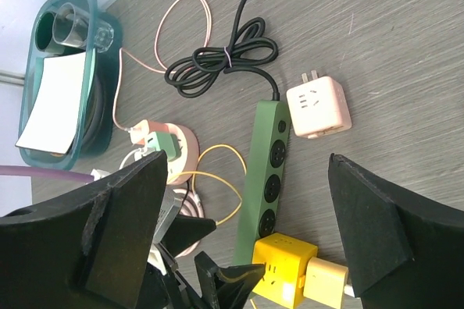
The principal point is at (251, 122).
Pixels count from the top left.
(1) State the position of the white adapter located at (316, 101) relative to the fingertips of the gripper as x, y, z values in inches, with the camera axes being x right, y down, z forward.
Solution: (3.0, -1.6, 7.5)
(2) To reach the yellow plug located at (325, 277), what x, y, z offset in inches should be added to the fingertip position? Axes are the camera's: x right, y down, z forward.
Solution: (3.3, 5.9, 7.2)
